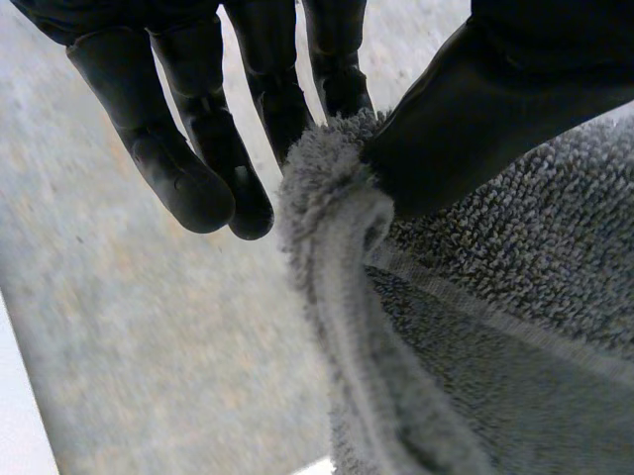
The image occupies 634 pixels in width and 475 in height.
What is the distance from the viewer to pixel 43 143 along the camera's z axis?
2.031 feet

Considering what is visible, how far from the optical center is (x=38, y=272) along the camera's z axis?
1.945ft

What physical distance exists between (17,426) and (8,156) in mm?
401

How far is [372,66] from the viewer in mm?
728

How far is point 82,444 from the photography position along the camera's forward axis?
0.570 meters

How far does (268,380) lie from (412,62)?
24.98 inches

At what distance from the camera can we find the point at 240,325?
0.631 metres

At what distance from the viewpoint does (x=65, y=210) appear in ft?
2.006

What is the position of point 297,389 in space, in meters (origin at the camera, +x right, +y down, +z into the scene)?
(-0.033, 0.242, 0.631)

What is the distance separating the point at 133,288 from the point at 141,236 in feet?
0.277

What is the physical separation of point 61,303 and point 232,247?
0.887ft

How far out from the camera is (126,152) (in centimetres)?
63.8

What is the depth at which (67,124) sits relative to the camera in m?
0.630

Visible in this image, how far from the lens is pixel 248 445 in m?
0.606

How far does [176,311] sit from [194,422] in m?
0.173

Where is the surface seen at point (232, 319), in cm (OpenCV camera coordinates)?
(-13.9, 12.7, 63.0)

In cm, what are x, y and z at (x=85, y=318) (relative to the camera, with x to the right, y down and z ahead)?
(-35.8, 11.9, 59.5)

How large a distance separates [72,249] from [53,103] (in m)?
0.246
